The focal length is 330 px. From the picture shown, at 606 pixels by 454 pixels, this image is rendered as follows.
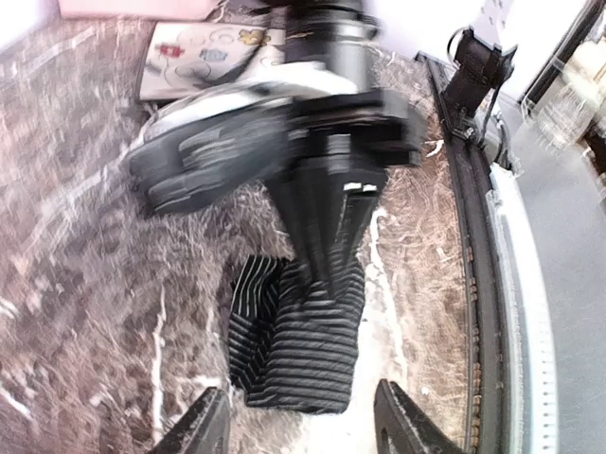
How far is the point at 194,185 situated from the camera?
85 millimetres

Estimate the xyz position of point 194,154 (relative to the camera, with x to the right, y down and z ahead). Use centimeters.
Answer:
(-2.7, -2.0, 8.4)

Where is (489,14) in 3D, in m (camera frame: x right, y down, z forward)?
(0.266, -0.293, 0.323)

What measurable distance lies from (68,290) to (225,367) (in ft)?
0.401

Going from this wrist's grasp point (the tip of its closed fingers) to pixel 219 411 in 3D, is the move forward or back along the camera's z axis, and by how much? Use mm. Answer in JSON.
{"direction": "back", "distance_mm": 18}

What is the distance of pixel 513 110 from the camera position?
580 mm

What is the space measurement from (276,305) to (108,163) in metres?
0.194

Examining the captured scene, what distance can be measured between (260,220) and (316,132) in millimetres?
125

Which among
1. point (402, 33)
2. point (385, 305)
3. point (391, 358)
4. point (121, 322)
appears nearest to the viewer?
point (121, 322)

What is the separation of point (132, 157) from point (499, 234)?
0.366 metres

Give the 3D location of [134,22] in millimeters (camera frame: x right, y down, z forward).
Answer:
(-262, -338, 414)

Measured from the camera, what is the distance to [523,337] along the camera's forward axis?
249 millimetres

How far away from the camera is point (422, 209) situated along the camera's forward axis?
0.311 m

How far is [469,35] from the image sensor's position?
368mm

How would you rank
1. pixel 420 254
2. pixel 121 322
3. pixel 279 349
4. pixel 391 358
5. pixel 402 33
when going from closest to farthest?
1. pixel 279 349
2. pixel 121 322
3. pixel 391 358
4. pixel 420 254
5. pixel 402 33

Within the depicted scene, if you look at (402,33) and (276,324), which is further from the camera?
(402,33)

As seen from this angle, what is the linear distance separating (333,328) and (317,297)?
0.063 ft

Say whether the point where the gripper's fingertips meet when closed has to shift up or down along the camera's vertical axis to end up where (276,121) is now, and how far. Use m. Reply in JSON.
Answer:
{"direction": "up", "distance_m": 0.090}

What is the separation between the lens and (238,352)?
185mm

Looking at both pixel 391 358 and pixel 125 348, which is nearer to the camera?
pixel 125 348

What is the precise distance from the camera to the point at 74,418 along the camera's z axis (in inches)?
5.61

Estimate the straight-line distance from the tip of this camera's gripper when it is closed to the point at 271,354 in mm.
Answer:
76

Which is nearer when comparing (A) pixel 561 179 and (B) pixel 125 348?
(B) pixel 125 348

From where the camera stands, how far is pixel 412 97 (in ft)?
1.473

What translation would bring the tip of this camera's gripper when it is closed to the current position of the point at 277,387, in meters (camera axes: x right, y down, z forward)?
(-0.011, 0.027, 0.059)

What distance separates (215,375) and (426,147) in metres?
0.349

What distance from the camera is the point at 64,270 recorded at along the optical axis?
0.630ft
